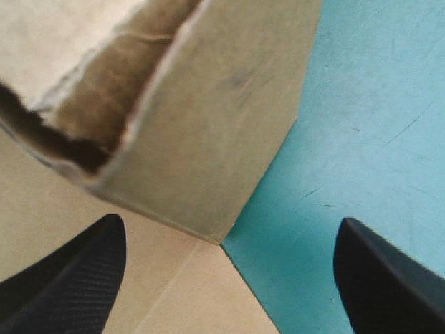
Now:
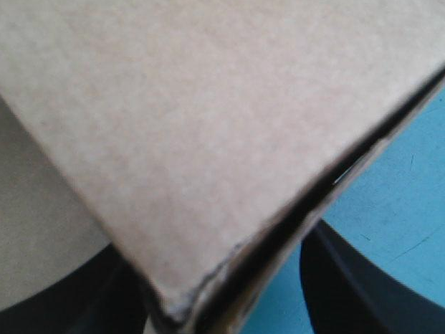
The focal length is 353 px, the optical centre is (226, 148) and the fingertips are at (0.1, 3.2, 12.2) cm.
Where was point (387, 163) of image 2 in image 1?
[368, 52]
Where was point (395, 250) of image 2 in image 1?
[387, 135]
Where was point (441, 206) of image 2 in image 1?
[428, 84]
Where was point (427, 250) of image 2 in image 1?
[420, 129]
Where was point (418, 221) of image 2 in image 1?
[406, 103]
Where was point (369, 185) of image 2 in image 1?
[352, 78]
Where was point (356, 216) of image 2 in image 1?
[343, 110]
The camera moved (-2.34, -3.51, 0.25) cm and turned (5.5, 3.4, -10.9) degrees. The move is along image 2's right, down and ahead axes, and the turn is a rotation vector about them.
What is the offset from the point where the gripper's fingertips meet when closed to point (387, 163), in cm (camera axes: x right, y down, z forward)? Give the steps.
Same point in image 1: (368, 52)
Lens distortion: small
With the camera's turn undone = (368, 52) rotated by (-5.5, -3.4, 10.9) degrees = (354, 114)
Shift in y = 114 - 163 = -49 px
Pixels from centre = 114 - 148 = -34 px
Depth = (focal length * move down - pixels from centre * move ahead) / shift = (353 * (-3.51) - (-34) * 0.25) / (-49) = (-1239.03 - (-8.5)) / (-49) = -1230.53 / (-49) = 25.1 cm
Right of the camera ~ 11.3 cm
Down from the camera ~ 1.0 cm
From the fingertips = (right, down, depth) - fingertips = (11.3, 1.0, 25.1) - (0.1, 3.2, 12.2) = (11.2, -2.2, 12.9) cm
If I closed now, would that point be between the fingertips? no
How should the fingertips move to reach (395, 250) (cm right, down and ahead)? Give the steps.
Same point in image 1: (387, 135)
Lens distortion: small
With the camera's turn undone = (387, 135) rotated by (-5.5, -3.4, 10.9) degrees = (360, 197)
Shift in y = 197 - 250 = -53 px
Pixels from centre = 197 - 148 = 49 px
Depth = (focal length * move down - pixels from centre * move ahead) / shift = (353 * (-3.51) - 49 * 0.25) / (-53) = (-1239.03 - 12.25) / (-53) = -1251.28 / (-53) = 23.6 cm
Right of the camera = (x - centre x) * depth / focal length = (395 - 226) * 23.6 / 353 = 11.3 cm
Down from the camera = (y - centre y) * depth / focal length = (250 - 148) * 23.6 / 353 = 6.8 cm
From the fingertips = (right, down, depth) - fingertips = (11.3, 6.8, 23.6) - (0.1, 3.2, 12.2) = (11.2, 3.6, 11.4) cm
If I closed now, would that point be between the fingertips? no
